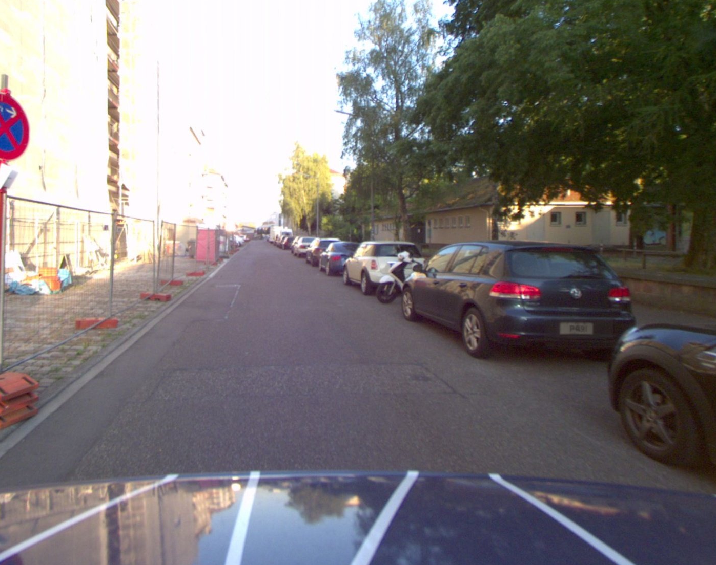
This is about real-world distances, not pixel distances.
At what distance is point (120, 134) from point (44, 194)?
10.1m

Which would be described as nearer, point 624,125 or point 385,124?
point 624,125

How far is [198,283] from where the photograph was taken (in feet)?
51.2

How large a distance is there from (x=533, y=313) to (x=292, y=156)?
235ft

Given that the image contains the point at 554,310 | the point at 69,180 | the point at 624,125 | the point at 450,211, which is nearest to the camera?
the point at 554,310

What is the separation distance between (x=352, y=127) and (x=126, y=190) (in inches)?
597

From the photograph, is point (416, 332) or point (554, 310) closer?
point (554, 310)

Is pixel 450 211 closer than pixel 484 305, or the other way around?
pixel 484 305

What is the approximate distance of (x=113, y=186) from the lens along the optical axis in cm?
2406

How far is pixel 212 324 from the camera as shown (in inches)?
345

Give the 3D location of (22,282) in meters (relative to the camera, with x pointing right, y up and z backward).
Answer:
(-8.67, -0.08, -10.60)

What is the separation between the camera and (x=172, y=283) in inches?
558

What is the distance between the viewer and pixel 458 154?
14345mm

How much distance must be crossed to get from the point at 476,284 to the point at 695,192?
6304mm

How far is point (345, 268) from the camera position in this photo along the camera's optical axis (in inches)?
589

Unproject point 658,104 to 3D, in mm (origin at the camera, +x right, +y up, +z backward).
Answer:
(4908, 3067, -8960)

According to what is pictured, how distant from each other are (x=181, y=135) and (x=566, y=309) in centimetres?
4242

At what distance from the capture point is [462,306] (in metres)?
6.57

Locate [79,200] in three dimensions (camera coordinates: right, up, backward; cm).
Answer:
(-1127, 322, -1677)

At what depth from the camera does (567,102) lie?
34.2 ft

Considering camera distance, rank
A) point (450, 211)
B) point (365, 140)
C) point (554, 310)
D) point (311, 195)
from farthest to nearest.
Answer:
point (311, 195), point (450, 211), point (365, 140), point (554, 310)

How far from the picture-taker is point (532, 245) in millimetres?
32772

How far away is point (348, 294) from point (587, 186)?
6582mm
